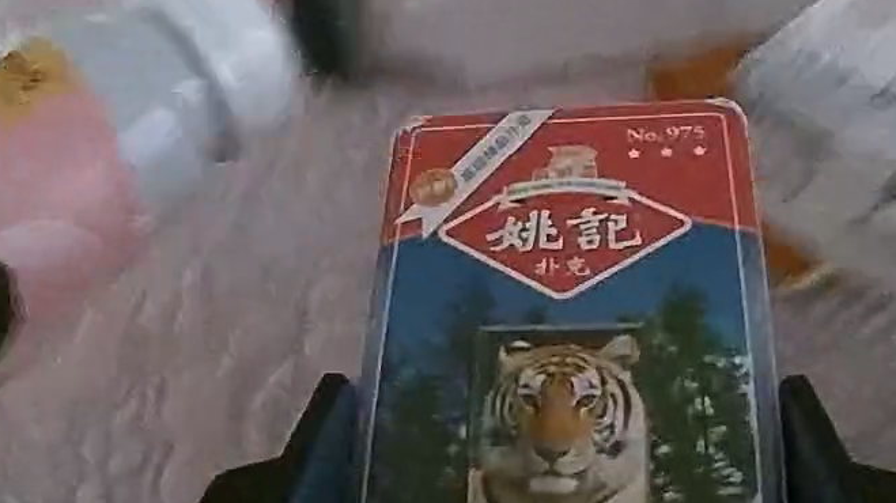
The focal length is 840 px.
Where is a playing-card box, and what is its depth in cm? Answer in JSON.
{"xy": [570, 381], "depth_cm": 11.0}
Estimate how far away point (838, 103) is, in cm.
16.5
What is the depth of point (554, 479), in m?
0.102
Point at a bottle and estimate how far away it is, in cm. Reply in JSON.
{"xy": [56, 161], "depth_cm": 12.3}
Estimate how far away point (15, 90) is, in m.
0.124
